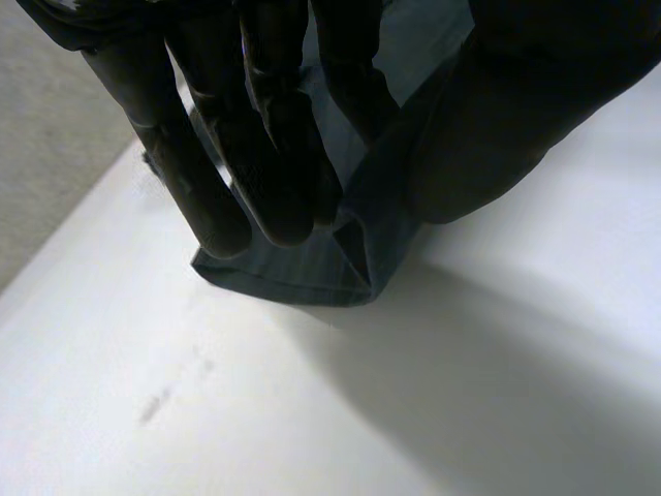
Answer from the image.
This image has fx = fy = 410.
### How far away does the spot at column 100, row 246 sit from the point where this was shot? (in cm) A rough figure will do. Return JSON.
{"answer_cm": 53}

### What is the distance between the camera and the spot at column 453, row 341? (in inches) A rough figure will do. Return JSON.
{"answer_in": 8}

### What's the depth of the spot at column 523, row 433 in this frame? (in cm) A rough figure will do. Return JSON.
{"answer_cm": 18}

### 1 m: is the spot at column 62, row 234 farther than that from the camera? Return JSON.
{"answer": false}

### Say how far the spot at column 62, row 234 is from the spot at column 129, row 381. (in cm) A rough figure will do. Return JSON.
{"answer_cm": 46}

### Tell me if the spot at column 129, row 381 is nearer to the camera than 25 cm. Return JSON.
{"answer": false}

